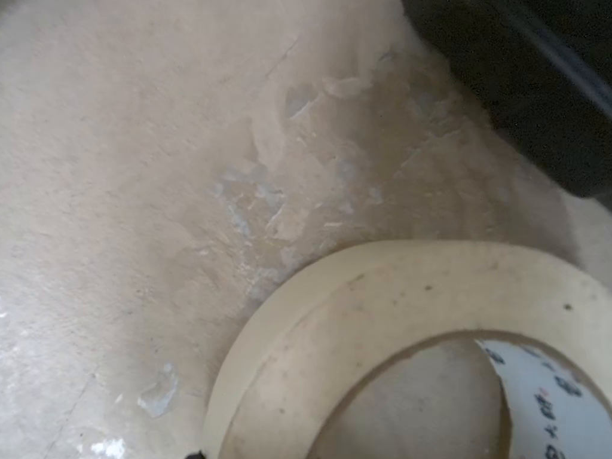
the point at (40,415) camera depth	10.2 centimetres
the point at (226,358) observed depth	11.1 centimetres
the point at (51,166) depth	10.4 centimetres
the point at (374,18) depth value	13.1 centimetres
